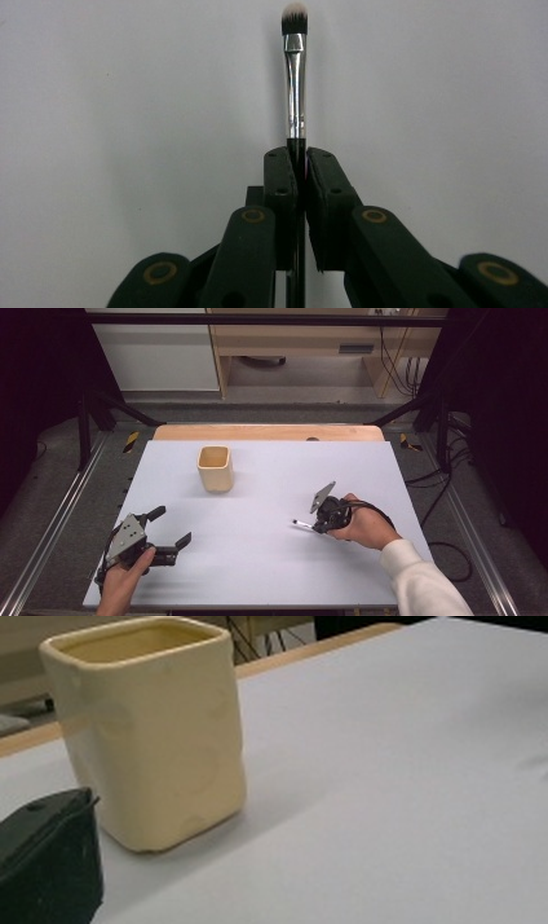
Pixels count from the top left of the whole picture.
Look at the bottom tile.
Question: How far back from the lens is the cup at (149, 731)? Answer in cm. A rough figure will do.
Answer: 23 cm.

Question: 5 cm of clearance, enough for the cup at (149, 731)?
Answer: No.

